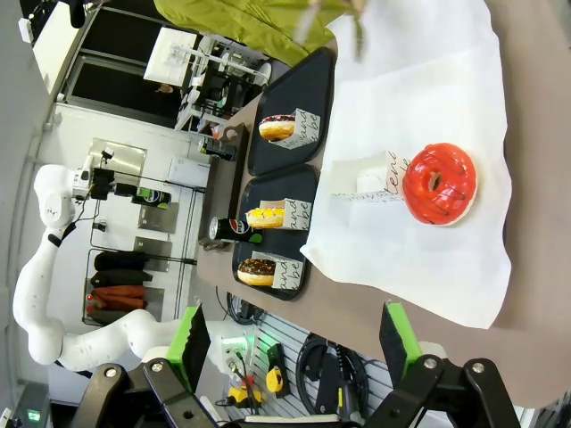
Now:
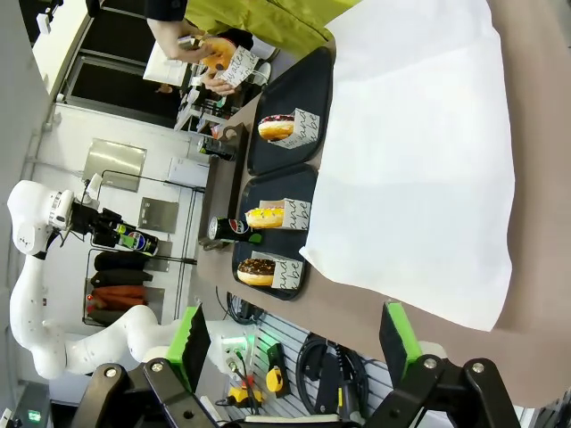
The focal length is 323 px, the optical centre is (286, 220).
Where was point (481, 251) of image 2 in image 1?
[481, 251]
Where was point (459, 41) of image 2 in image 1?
[460, 42]
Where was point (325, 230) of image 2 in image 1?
[325, 230]
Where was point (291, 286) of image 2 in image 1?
[291, 286]
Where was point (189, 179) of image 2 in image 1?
[189, 179]
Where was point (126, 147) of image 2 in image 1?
[126, 147]
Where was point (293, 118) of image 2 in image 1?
[293, 118]
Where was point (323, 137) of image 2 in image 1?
[324, 137]
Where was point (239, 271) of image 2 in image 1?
[239, 271]
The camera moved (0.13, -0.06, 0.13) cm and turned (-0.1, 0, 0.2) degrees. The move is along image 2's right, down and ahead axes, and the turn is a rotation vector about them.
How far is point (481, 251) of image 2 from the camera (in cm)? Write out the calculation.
In image 1: (481, 251)
Lens distortion: too large to triangulate
Depth by eye ~ 28.2 cm
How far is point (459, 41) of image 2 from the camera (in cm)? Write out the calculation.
In image 1: (460, 42)
Lens distortion: too large to triangulate
Depth by eye ~ 32.7 cm
